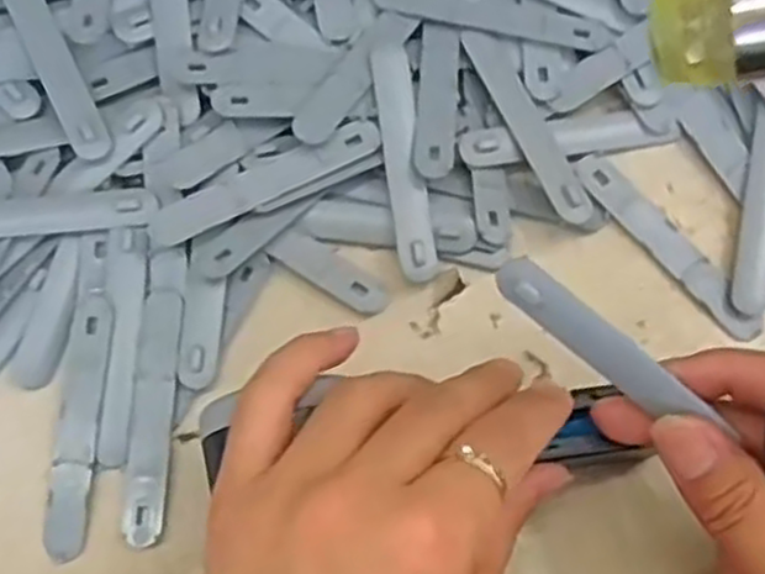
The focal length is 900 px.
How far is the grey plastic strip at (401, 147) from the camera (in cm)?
34.9
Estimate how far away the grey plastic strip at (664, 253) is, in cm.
35.8
